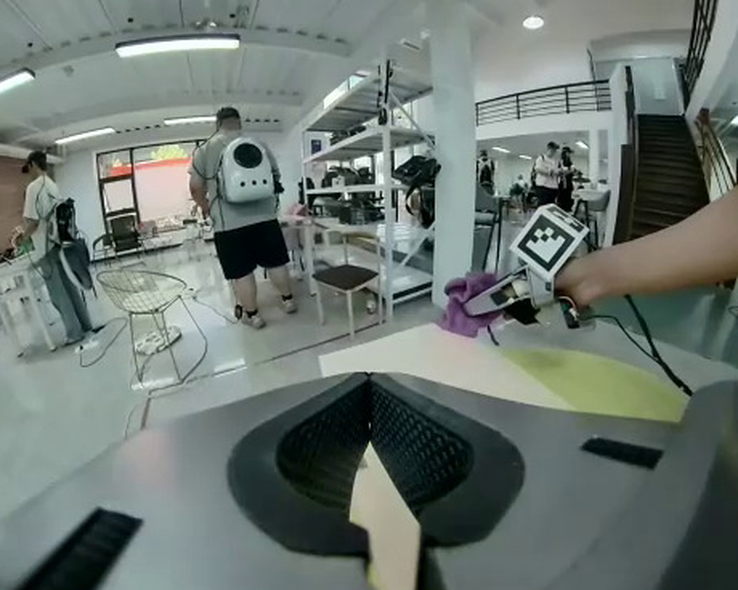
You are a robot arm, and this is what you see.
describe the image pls A wide-angle gripper view of a bright open workspace with people standing around, chairs, a white metal rack and stairs, while an arm at right with a marker-tagged device holds a purple cloth over a table.
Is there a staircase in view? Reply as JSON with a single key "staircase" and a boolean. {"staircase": true}
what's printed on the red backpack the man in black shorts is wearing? The backpack is white, not red.
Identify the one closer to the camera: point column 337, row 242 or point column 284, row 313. point column 284, row 313
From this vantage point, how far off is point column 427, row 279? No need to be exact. approx. 2.2 metres
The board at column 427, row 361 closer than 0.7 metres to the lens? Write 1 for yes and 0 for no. 1
